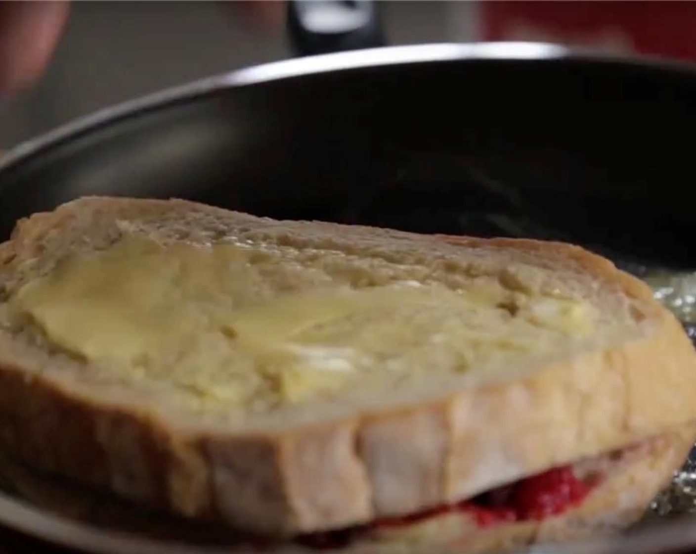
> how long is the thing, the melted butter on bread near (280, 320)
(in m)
0.106 meters
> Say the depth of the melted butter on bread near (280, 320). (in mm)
319 millimeters
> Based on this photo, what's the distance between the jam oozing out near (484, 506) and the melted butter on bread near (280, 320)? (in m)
0.049 meters
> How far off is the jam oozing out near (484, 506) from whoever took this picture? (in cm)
30.7 centimeters
